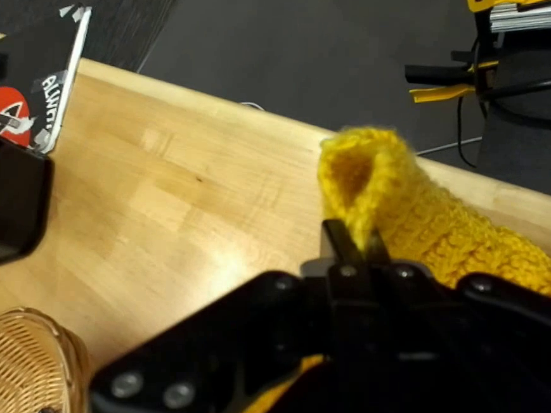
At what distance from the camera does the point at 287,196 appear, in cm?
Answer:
approximately 34.8 cm
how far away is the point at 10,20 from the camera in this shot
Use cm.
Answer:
approximately 317.6 cm
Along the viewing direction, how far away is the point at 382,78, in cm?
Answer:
approximately 159.0 cm
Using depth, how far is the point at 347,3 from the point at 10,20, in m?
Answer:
approximately 2.567 m
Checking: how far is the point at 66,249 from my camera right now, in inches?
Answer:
approximately 17.4 in
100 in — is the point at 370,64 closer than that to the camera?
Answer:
yep
